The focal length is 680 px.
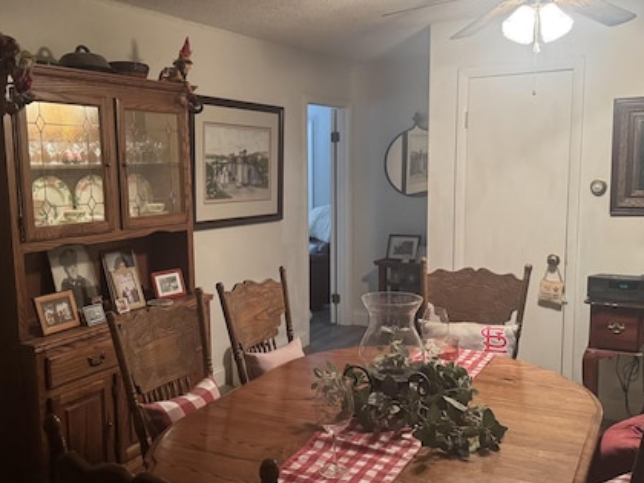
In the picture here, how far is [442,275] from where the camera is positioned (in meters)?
3.15

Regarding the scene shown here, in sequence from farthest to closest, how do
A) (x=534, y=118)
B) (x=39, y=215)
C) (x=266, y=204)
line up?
1. (x=266, y=204)
2. (x=534, y=118)
3. (x=39, y=215)

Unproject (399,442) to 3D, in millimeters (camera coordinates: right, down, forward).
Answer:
(200, 521, 1761)

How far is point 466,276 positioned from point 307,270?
7.76 feet

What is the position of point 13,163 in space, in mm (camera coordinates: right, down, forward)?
(-1205, -305, 2584)

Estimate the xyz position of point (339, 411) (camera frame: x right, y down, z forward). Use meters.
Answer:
(0.05, 0.49, 1.94)

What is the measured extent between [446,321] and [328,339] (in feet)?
9.08

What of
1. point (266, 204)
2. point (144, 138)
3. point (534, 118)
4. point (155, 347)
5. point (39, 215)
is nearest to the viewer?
point (155, 347)

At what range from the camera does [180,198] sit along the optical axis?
345 centimetres

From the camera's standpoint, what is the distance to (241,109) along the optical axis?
4410 mm

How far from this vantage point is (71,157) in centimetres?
287

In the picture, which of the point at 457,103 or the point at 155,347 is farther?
the point at 457,103

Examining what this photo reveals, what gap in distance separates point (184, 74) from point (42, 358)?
5.33 feet

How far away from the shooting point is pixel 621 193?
12.3 ft

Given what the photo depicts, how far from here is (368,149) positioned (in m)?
5.88

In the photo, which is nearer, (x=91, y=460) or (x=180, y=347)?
(x=180, y=347)

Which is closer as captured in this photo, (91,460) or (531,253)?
(91,460)

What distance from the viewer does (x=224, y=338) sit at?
4.36 metres

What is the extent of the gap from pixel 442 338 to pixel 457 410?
0.54 metres

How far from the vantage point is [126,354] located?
2.05 m

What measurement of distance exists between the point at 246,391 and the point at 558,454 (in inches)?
37.5

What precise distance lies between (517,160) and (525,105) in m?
0.31

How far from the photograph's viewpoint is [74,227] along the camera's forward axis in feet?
9.35
